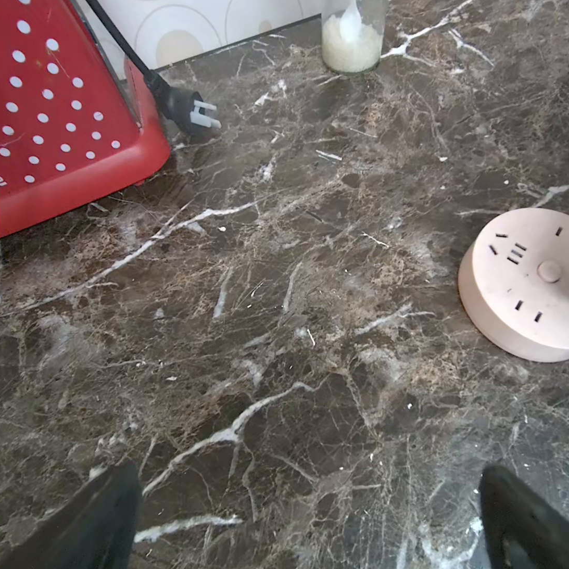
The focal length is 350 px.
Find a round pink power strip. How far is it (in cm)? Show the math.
Position in the image: (520, 265)
Edge pixels: (511, 210), (561, 360)
Size in pixels = √((561 - 511)² + (360 - 210)²) = 158 px
True size ≈ 10.2 cm
Distance = focal length × true size / size in pixels = 350 × 10.2 / 158 = 22.6 cm
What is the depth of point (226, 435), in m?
0.234
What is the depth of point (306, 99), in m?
0.362
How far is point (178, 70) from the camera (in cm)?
39.1
